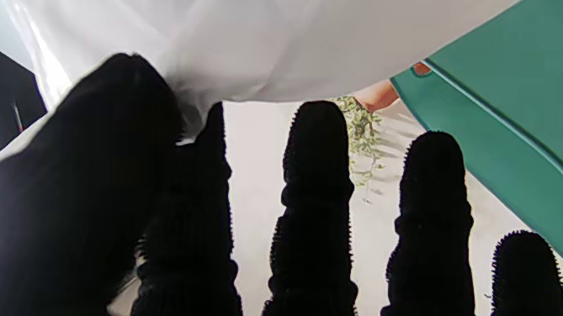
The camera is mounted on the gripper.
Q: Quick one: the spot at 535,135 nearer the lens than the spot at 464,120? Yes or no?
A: yes
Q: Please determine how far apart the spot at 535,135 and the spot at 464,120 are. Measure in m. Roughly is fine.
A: 0.17 m
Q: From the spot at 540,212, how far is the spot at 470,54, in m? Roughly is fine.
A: 0.16 m
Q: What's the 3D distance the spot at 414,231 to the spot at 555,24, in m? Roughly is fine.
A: 0.22 m
